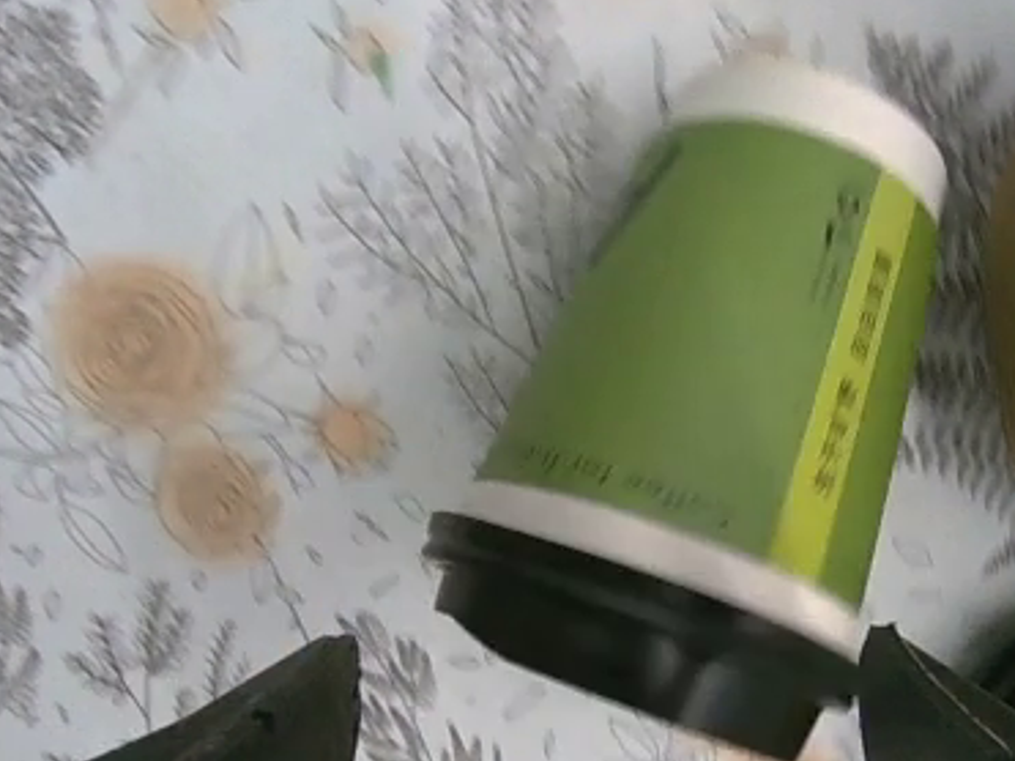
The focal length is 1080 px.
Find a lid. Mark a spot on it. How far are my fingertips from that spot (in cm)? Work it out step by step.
Where the fingertips would meet: at (609, 659), depth ≈ 14.9 cm
Lid: at (584, 620), depth ≈ 17.4 cm
Ahead = object depth − fingertip depth = 17.4 − 14.9 = 2.5 cm
Right of the fingertips ≈ -0.4 cm
Down from the fingertips ≈ -0.3 cm
Total distance = √(ahead² + right² + down²) = √(2.5² + (-0.4)² + (-0.3)²) = 2.5 cm
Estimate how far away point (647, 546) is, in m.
0.17
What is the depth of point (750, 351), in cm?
18.6
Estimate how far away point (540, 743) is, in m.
0.29
